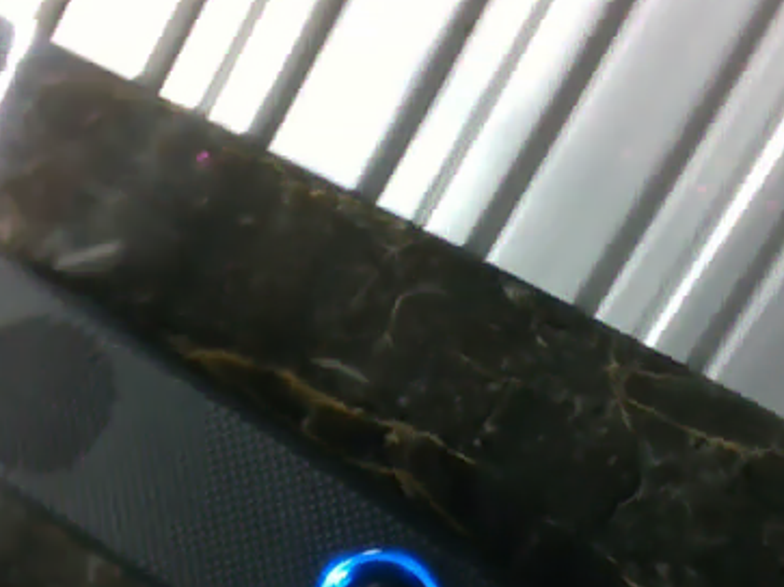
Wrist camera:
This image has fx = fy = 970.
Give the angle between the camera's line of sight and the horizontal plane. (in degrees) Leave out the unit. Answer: 86
